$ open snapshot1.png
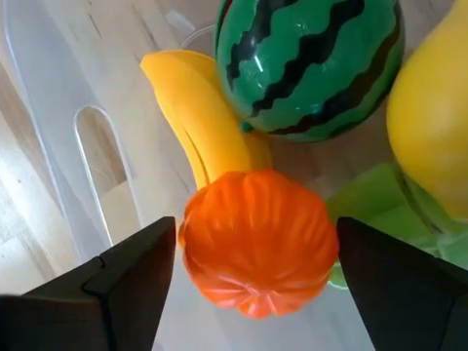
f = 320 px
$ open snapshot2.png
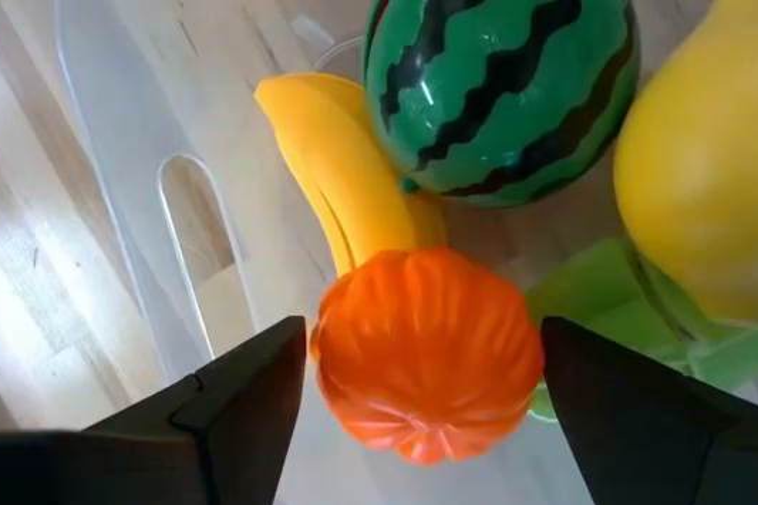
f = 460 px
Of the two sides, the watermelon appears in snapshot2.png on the right.
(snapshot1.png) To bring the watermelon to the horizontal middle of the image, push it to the left.
